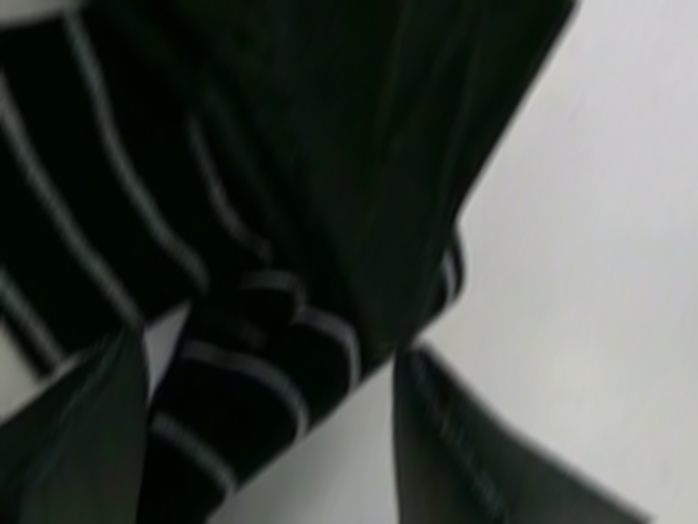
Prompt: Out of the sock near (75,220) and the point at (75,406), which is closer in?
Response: The point at (75,406)

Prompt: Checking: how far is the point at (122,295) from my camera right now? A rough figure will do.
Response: ~8 inches

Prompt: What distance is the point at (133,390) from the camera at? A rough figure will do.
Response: ~5 inches

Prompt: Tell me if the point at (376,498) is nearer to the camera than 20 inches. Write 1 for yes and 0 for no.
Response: 1

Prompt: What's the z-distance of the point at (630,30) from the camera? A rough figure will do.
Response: ~12 inches

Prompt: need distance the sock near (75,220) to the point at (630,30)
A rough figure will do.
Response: ~7 inches

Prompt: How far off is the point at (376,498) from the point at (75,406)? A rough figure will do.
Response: ~5 inches

